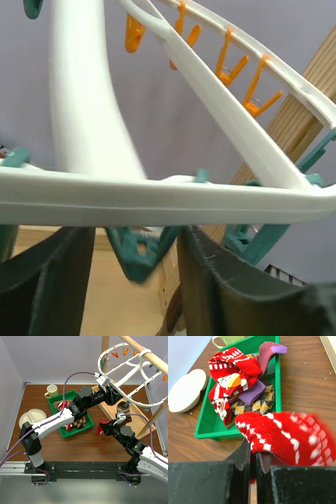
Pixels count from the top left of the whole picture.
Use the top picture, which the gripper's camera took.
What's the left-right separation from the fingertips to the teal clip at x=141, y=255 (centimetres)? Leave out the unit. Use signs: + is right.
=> 0.4
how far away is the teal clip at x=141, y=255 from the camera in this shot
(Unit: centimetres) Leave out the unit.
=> 11.6
